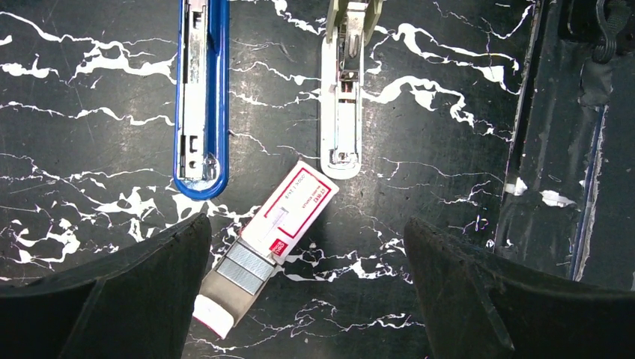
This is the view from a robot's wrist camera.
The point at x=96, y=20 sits 22 centimeters from the camera.
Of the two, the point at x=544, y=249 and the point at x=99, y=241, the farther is the point at x=544, y=249.
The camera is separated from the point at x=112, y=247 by 23 centimeters.
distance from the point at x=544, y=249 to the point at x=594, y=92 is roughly 14 centimeters
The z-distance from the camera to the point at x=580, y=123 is 27 centimeters.
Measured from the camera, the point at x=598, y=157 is 27 centimeters away.
